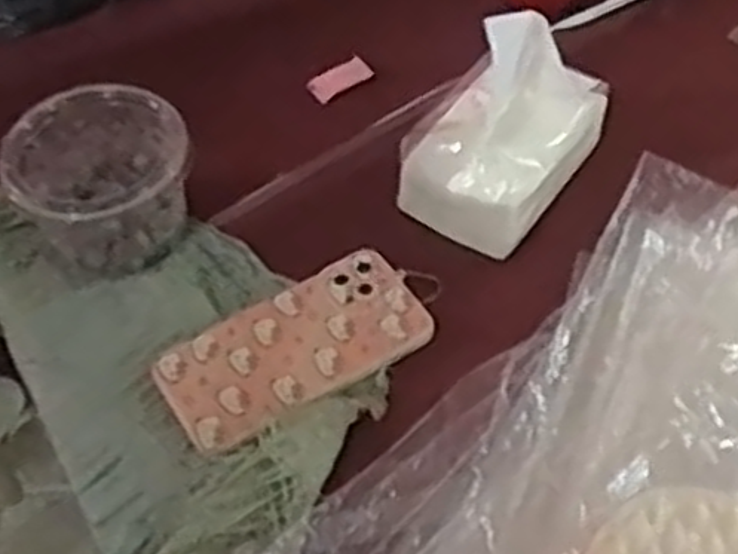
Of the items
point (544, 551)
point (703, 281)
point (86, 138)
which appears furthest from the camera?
point (86, 138)

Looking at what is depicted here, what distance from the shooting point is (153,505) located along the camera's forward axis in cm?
59.1

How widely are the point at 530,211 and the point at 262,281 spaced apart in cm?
17.5

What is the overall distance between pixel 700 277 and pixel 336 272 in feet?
0.726

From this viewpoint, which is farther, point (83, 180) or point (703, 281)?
point (83, 180)

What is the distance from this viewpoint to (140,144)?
68.5cm

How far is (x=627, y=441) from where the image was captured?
556 millimetres

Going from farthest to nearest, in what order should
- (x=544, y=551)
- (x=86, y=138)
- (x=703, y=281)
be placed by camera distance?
(x=86, y=138) > (x=703, y=281) > (x=544, y=551)

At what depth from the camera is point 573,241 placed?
67.1 cm

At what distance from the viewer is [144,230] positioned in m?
0.676

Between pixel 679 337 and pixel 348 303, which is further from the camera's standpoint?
pixel 348 303

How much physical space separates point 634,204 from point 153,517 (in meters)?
0.349

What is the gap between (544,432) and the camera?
23.05 inches

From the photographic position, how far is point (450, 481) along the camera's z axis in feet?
1.898

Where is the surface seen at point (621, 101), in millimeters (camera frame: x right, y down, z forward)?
(178, -124, 738)

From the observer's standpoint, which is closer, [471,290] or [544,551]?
[544,551]

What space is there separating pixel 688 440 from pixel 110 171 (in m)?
0.389

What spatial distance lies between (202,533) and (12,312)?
213 millimetres

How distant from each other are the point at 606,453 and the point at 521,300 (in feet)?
0.432

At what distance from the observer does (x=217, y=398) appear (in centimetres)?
61.5

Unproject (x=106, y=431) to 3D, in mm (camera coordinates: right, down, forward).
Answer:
(-152, 89, 620)

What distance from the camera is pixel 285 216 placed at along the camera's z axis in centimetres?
71.7

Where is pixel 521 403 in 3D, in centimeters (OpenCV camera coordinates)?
(8.7, 7.2, 60.0)
